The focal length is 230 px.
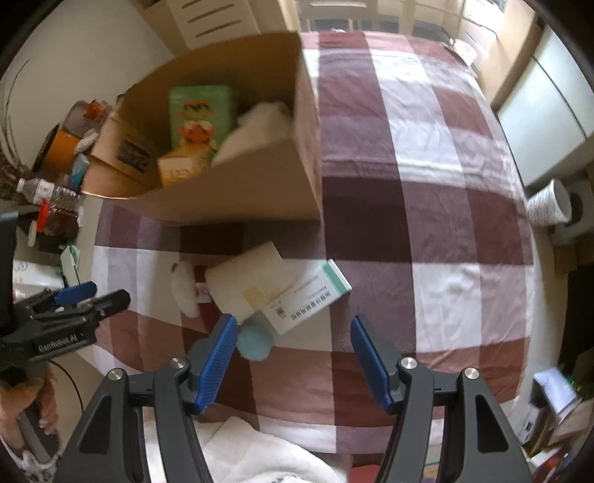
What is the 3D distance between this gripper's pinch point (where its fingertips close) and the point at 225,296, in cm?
11.5

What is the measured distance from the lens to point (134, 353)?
0.325 metres

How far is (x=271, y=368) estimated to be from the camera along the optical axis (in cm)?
25.8

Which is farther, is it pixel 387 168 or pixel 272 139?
pixel 387 168

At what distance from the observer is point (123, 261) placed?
0.359 m

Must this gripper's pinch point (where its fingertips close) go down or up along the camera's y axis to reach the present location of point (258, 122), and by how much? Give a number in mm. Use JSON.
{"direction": "up", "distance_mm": 170}

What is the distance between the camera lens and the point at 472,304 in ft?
0.675

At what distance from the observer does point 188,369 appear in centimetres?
7.2

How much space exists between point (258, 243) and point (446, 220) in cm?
23.8

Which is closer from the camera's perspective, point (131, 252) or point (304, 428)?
point (304, 428)

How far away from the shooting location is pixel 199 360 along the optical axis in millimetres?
78

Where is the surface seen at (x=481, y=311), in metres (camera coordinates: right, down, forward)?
(0.227, 0.068, 0.200)

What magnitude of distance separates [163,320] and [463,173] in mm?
493

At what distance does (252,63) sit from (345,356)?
335 mm

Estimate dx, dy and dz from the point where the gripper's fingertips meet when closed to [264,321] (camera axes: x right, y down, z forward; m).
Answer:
(-0.034, 0.039, 0.128)

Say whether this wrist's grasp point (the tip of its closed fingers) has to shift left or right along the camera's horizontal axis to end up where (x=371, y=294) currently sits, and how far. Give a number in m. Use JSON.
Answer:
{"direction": "right", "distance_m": 0.085}

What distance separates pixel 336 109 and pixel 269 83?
0.437 ft

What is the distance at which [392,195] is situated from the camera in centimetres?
25.1

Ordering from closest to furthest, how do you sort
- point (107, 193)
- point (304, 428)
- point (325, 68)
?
point (107, 193) → point (304, 428) → point (325, 68)

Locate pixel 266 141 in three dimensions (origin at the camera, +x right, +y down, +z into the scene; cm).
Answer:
(-2.6, -11.0, 19.9)

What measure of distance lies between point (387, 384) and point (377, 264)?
193mm

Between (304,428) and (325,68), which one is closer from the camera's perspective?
(304,428)

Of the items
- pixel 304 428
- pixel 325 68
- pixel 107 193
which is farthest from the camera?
pixel 325 68

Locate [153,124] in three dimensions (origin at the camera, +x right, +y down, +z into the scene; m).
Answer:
(-0.188, -0.176, 0.226)

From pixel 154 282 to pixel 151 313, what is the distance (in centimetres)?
5.3

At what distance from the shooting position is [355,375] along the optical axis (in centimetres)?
23.1

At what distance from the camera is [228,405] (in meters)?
0.267
